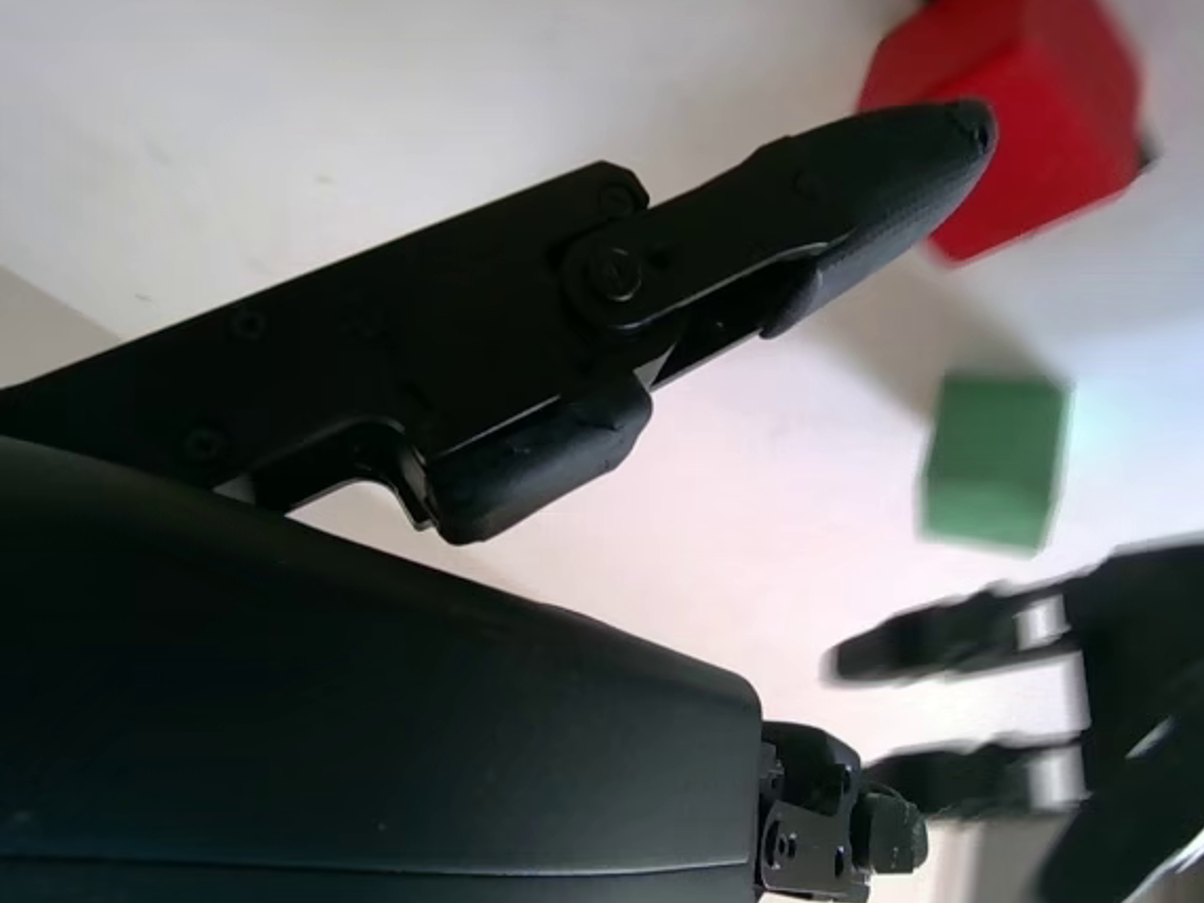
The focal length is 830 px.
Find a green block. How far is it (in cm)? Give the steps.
Pixel: (996, 460)
Edges: (980, 545), (1008, 374)
Apparent size = √((1008 − 980)² + (545 − 374)²) = 173 px
Actual size ≈ 6.5 cm
Depth = focal length × actual size / apparent size = 830 × 6.5 / 173 = 31.2 cm
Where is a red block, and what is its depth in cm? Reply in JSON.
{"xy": [1013, 108], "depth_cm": 17.3}
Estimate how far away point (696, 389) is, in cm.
38.1
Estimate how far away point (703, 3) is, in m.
0.23
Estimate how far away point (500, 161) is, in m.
0.30
